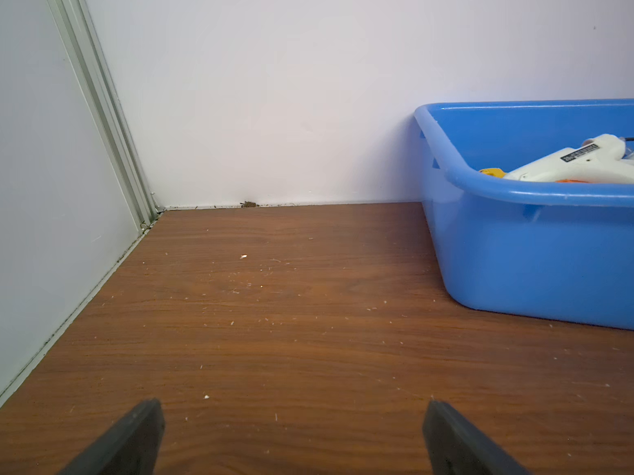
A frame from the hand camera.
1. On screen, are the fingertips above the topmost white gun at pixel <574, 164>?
No.
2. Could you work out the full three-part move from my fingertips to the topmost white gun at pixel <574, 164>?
Right: 26.7 centimetres, up: 3.9 centimetres and forward: 19.9 centimetres.
